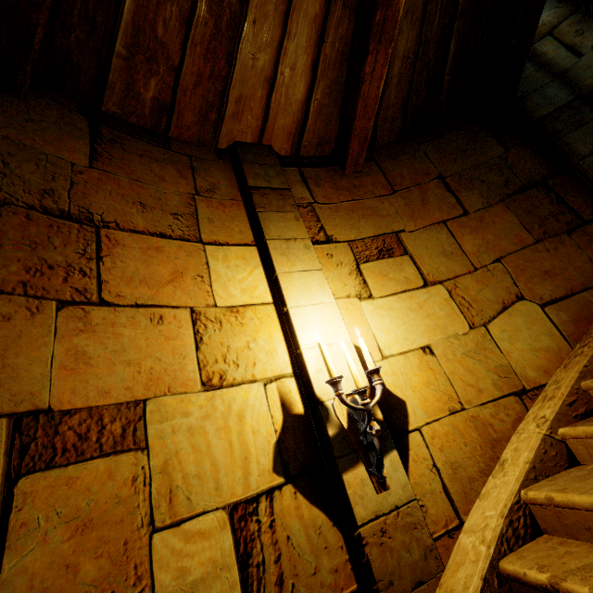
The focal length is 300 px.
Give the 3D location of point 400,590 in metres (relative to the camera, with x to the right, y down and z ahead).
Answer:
(0.58, 1.65, 1.66)

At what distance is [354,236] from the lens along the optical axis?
10.8ft

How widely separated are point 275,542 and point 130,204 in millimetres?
2565

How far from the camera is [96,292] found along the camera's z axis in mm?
1866

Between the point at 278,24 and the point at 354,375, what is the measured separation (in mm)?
3062

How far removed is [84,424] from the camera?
58.4 inches

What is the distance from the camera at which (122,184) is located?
246 cm

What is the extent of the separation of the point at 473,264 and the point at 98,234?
3452 mm

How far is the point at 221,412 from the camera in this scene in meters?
1.90

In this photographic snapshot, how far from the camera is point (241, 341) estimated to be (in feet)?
7.39

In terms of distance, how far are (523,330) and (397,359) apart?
1.30 metres

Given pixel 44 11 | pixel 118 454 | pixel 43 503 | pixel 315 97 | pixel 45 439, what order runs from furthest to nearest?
pixel 315 97
pixel 44 11
pixel 118 454
pixel 45 439
pixel 43 503

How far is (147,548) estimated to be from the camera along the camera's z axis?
138 cm

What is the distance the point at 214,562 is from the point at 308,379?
3.68 ft

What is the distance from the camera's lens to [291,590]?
159 cm

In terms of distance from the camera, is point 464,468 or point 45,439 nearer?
point 45,439

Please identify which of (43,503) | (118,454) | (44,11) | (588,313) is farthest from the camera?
(588,313)

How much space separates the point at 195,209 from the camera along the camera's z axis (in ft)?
9.07

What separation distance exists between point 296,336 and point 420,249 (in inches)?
73.9

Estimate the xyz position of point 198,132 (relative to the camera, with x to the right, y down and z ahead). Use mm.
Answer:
(-1061, -1785, 3219)

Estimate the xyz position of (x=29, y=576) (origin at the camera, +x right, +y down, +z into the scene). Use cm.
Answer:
(-102, 107, 113)

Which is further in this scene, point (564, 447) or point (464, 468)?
point (464, 468)

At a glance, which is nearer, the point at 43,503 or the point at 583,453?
the point at 43,503
